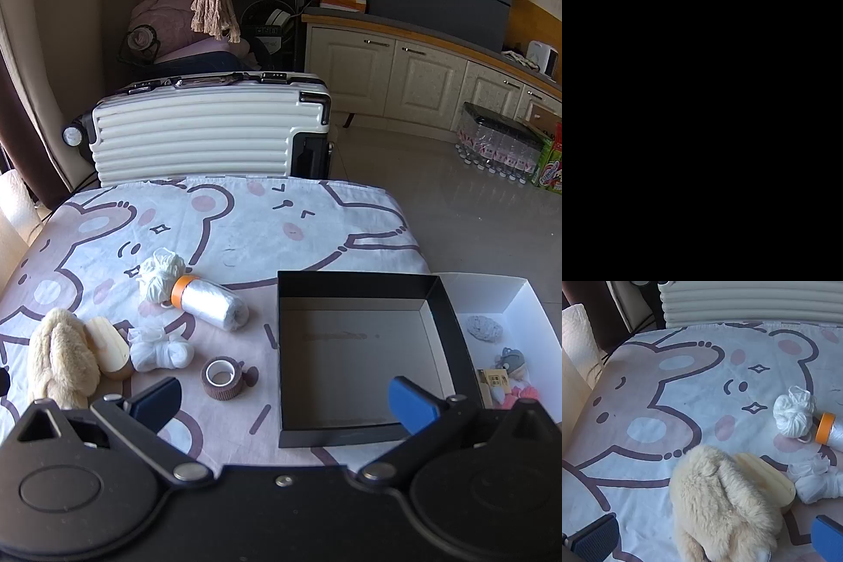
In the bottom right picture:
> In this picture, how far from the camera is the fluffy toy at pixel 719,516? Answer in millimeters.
266 millimeters.
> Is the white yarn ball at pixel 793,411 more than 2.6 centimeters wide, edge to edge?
Yes.
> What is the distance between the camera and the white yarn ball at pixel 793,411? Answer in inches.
14.8 inches.
